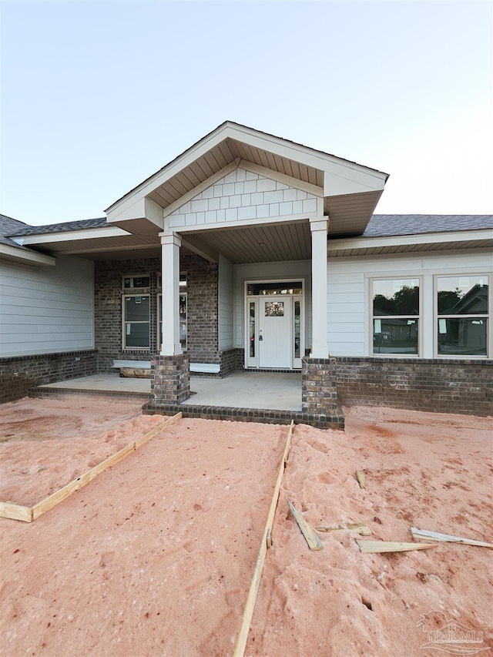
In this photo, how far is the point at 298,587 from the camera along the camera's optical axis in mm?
1638

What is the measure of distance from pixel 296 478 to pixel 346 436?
1523 millimetres

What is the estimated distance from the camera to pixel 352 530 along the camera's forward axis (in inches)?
84.7

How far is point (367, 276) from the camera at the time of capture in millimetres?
5848

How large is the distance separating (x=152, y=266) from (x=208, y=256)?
213 centimetres

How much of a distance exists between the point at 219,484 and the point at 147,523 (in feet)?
2.32

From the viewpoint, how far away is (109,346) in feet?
27.5

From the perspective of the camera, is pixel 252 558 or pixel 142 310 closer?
pixel 252 558

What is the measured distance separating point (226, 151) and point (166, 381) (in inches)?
146

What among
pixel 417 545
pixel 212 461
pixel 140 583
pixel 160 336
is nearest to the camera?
pixel 140 583

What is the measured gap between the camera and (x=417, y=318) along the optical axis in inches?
225

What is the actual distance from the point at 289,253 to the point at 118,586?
699 cm

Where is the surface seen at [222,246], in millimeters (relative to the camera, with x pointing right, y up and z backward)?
(-571, 1941, -6906)

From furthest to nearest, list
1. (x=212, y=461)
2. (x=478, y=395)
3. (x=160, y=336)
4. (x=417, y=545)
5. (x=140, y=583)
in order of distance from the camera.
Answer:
(x=160, y=336)
(x=478, y=395)
(x=212, y=461)
(x=417, y=545)
(x=140, y=583)

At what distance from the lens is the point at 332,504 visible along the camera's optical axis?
2.43 metres

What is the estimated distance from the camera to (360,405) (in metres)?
5.79

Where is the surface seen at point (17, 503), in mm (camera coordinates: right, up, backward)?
(-1914, -1461, -2449)

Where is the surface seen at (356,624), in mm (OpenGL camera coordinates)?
(533, -1436, -1424)

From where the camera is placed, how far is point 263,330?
8500 mm

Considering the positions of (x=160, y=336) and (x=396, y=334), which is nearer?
(x=396, y=334)

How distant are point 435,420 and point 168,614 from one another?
5.06 meters

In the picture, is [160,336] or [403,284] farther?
[160,336]

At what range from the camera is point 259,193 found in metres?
4.54
